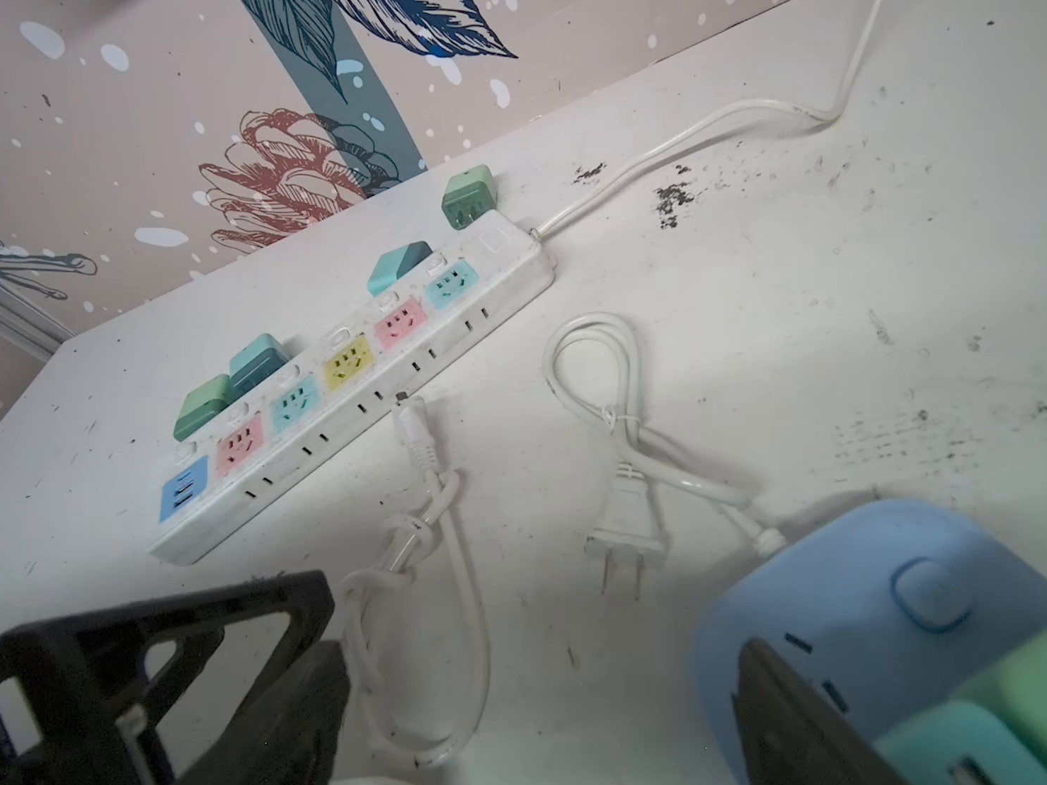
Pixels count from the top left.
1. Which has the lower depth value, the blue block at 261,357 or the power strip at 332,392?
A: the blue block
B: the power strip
B
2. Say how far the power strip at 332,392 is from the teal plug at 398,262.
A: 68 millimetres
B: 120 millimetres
B
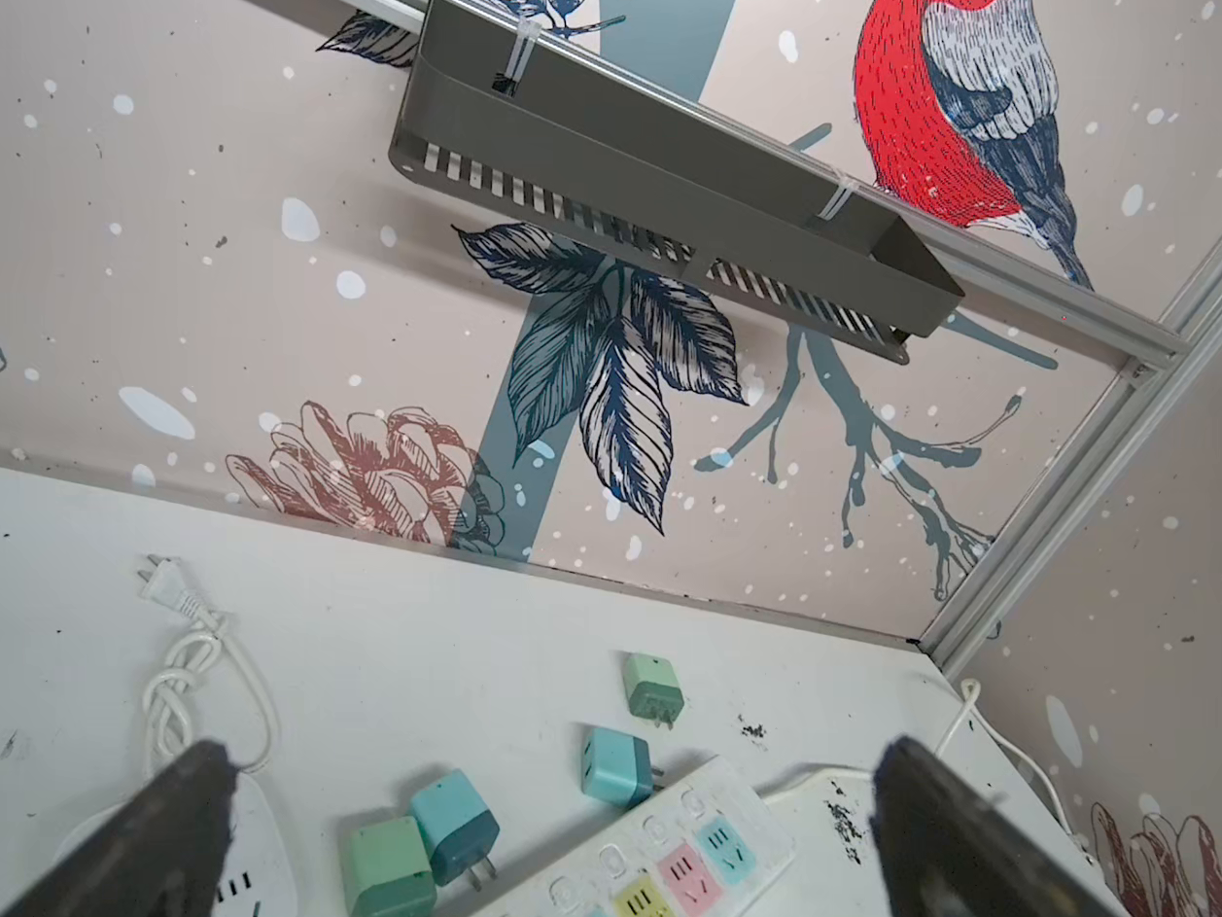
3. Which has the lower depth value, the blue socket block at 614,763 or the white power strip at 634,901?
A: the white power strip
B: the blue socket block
A
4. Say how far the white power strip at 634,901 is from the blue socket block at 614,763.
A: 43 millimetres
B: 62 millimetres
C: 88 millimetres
C
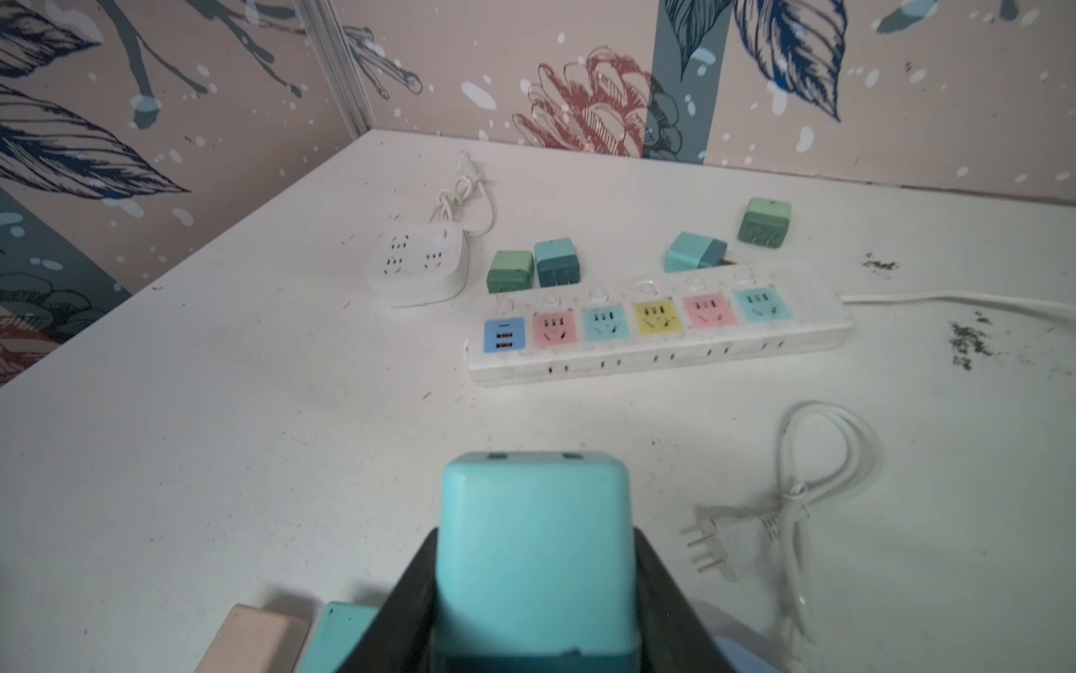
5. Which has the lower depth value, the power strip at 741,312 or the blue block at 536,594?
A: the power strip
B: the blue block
B
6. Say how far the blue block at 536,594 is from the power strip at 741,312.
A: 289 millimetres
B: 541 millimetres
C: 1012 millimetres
A
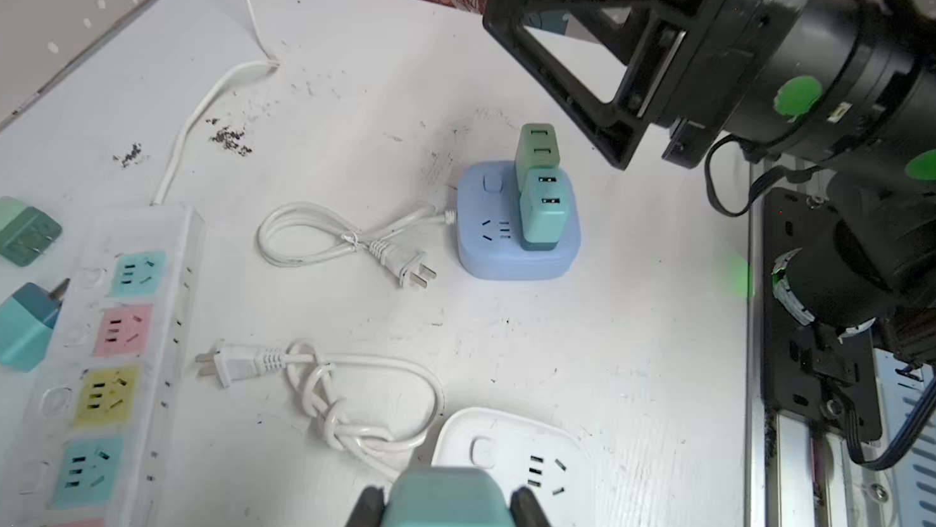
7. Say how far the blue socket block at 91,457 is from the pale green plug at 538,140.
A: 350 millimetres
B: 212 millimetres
A
